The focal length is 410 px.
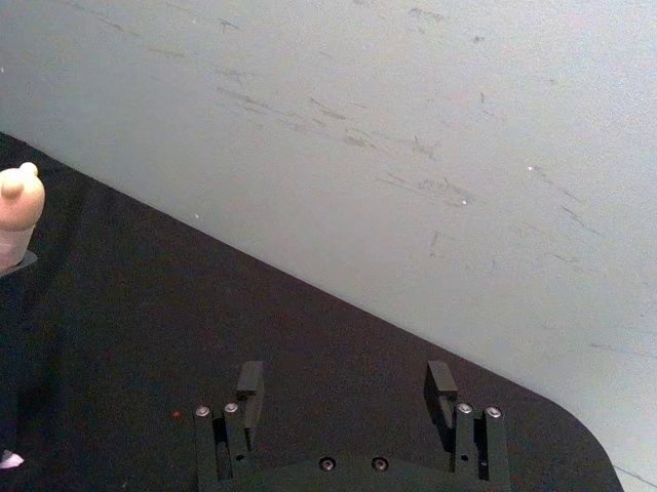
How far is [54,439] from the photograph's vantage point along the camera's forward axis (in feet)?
0.736

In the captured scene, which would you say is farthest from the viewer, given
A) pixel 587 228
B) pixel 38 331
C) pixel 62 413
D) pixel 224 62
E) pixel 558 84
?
pixel 224 62

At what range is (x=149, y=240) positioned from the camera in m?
0.414

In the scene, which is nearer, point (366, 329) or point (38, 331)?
point (38, 331)

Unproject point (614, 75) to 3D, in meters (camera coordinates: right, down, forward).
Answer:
(0.228, -0.136, 0.317)

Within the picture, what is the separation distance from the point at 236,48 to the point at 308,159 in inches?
4.99

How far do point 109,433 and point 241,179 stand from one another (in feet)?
0.904

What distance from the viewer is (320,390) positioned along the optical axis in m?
0.325

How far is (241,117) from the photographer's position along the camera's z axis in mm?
415

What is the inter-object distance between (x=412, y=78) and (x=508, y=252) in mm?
188

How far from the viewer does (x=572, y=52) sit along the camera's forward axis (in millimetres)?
319

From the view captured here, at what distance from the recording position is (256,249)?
1.523 ft

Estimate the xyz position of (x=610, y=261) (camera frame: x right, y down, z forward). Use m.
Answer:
(0.260, 0.014, 0.367)

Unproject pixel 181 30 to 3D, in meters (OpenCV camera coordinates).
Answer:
(-0.145, -0.216, 0.400)

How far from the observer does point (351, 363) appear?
1.193 ft

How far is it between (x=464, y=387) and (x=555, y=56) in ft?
0.995

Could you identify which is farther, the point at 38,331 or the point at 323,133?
the point at 323,133

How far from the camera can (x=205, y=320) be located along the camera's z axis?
0.344 metres

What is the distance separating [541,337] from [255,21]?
1.382 feet

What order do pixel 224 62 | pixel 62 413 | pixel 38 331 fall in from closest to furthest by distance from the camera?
pixel 62 413
pixel 38 331
pixel 224 62

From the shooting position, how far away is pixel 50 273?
0.327 meters

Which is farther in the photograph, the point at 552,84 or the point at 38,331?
the point at 552,84

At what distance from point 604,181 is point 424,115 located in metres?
0.165
